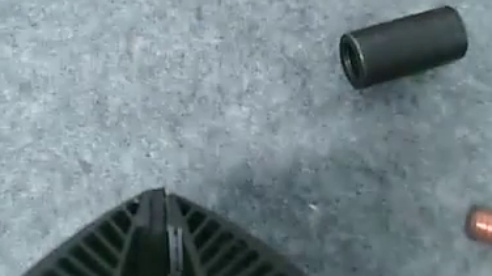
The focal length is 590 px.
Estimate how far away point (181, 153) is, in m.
0.183
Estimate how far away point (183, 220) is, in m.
0.114
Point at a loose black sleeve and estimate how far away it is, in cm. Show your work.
Pixel: (404, 47)
Edges: (395, 18), (411, 75)
Size in the image = √((411 - 395)² + (75 - 18)²) = 59 px
Physical size ≈ 1.8 cm
Distance from the camera = focal length · physical size / size in the image = 590 · 1.8 / 59 = 18.0 cm
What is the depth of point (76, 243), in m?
0.108
